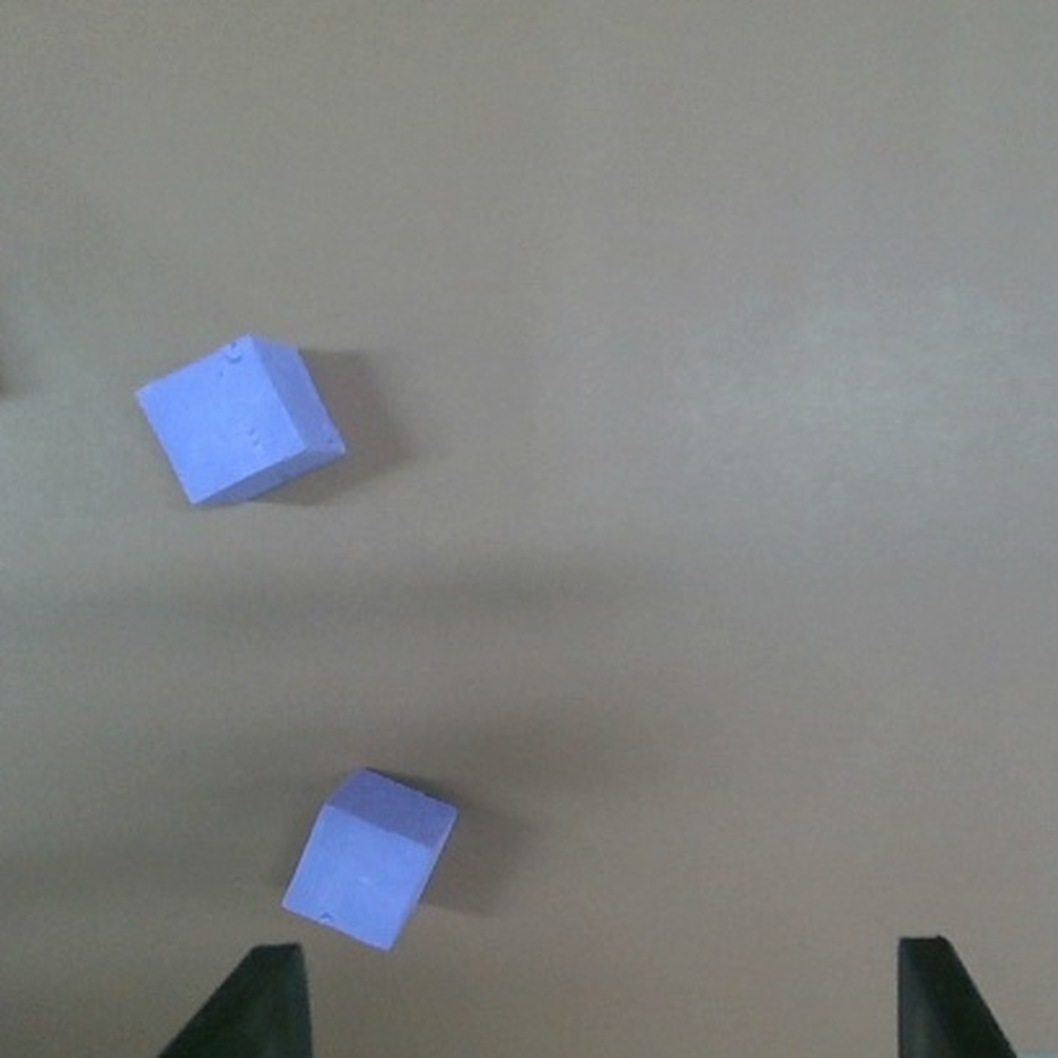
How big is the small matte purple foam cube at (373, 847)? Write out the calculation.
True size ≈ 7.6 cm
Opposite edges: (337, 928), (401, 786)
Size in the image = sqrt((401 - 337)^2 + (928 - 786)^2) = 156 px
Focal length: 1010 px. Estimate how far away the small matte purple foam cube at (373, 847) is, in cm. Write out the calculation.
Distance from the camera = focal length * true size / size in the image = 1010 * 7.6 / 156 = 49.2 cm
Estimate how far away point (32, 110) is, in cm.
50.9
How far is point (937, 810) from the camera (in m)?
0.551
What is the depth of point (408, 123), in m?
0.510
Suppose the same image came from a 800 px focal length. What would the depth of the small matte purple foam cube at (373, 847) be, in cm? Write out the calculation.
Distance from the camera = focal length * true size / size in the image = 800 * 7.6 / 156 = 39.0 cm
